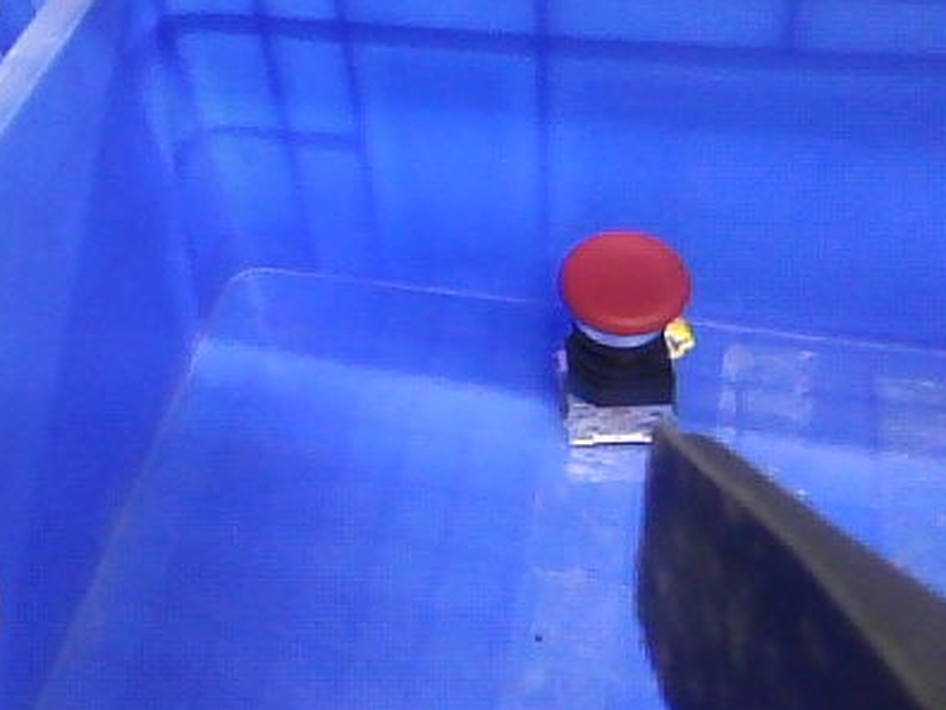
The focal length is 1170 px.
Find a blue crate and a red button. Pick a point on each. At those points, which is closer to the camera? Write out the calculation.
Blue crate: at (218, 276), depth ≈ 45.6 cm
Red button: at (622, 276), depth ≈ 34.7 cm
Depths: 34.7 < 45.6
Closer: red button
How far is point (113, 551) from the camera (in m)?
0.391
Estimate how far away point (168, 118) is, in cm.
40.1
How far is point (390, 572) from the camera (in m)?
0.373
